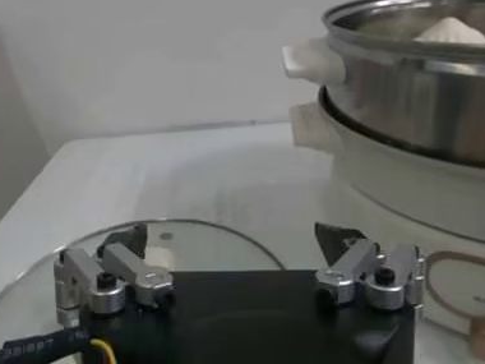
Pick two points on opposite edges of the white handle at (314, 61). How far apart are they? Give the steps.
Real span: about 4.7 cm
Edges: (283, 61), (342, 61)
Span in pixels = 342 - 283 = 59 px
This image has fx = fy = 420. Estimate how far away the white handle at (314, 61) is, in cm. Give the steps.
Depth = focal length * real span / span in pixels = 420 * 4.7 / 59 = 33.5 cm
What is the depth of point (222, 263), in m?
0.404
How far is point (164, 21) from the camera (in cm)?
66.5
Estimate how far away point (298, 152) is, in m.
0.609
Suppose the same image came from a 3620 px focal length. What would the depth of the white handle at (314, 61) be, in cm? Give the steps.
Depth = focal length * real span / span in pixels = 3620 * 4.7 / 59 = 288.4 cm
